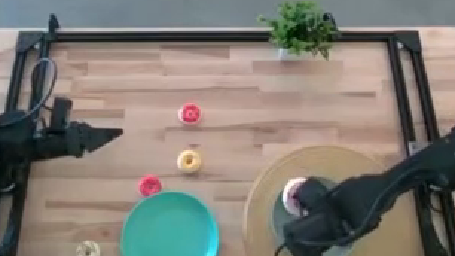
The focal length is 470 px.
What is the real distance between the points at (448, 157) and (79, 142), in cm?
57.6
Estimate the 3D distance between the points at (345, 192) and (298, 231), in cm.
9.6
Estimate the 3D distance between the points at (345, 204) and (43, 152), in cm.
53.4
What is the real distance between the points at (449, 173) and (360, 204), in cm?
30.0
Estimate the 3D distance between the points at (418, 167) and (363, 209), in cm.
9.7
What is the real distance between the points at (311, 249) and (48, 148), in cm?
49.3
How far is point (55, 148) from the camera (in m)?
0.870
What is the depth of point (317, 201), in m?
0.745
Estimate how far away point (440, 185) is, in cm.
90.6
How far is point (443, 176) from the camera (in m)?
0.881
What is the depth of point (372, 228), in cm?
68.7
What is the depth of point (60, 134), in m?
0.875
